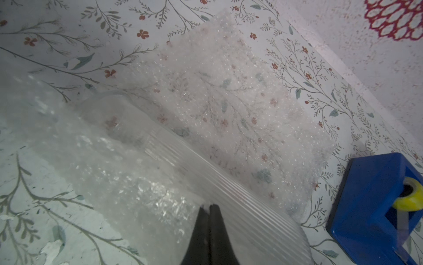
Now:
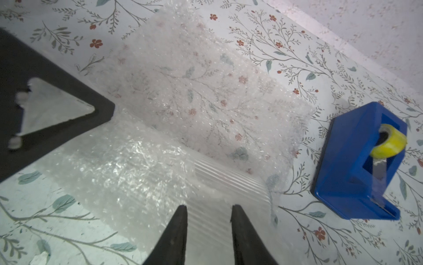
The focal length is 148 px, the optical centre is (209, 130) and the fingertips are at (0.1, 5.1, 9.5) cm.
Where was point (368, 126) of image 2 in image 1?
[392, 176]
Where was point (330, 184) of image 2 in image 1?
[348, 225]
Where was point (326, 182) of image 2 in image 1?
[344, 222]
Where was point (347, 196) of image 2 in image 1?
[369, 243]
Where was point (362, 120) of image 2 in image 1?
[385, 169]
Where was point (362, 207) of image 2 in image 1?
[382, 257]
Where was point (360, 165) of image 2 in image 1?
[382, 213]
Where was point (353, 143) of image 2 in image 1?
[375, 189]
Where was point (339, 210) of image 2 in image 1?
[352, 254]
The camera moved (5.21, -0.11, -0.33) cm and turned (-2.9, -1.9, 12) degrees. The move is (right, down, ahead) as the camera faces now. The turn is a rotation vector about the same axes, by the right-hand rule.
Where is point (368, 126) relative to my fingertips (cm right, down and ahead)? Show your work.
Match in image 1: (392, 176)
Lens distortion: small
With the camera's turn undone = (392, 176) rotated by (2.9, 1.9, -12) degrees = (408, 129)
Disparity in x = 408 - 368 = 40 px
Pixels from centre = 408 - 209 = 199 px
Depth = (focal length × move right - pixels from centre × move ahead) / disparity = (148 × 5.21 - 199 × (-0.33)) / 40 = (771.08 - (-65.67)) / 40 = 836.75 / 40 = 20.9 cm
Right of the camera ≈ 22.5 cm
Down from the camera ≈ -0.4 cm
From the fingertips = (right, down, depth) - fingertips = (22.5, -0.4, 20.9) - (0.1, 5.1, 9.5) = (22.4, -5.5, 11.4) cm
Between the fingers? no
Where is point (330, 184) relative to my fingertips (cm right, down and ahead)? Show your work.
Match in image 1: (348, 225)
Lens distortion: small
With the camera's turn undone = (348, 225) rotated by (2.9, 1.9, -12) degrees = (370, 187)
Disparity in x = 370 - 330 = 40 px
Pixels from centre = 370 - 209 = 161 px
Depth = (focal length × move right - pixels from centre × move ahead) / disparity = (148 × 5.21 - 161 × (-0.33)) / 40 = (771.08 - (-53.13)) / 40 = 824.21 / 40 = 20.6 cm
Right of the camera ≈ 16.9 cm
Down from the camera ≈ 7.0 cm
From the fingertips = (right, down, depth) - fingertips = (16.9, 7.0, 20.6) - (0.1, 5.1, 9.5) = (16.8, 1.9, 11.1) cm
Between the fingers? no
